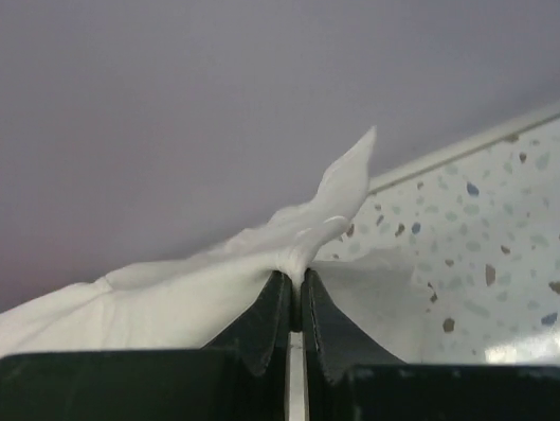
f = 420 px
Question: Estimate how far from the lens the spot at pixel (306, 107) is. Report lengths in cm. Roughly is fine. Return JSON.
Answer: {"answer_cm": 47}

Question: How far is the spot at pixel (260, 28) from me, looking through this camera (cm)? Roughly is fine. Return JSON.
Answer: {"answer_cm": 37}

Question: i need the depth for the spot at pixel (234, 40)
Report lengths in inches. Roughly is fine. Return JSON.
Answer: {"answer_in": 15}

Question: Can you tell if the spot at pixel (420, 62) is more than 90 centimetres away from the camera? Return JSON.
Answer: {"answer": false}

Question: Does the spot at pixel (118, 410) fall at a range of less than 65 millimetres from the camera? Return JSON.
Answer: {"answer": true}

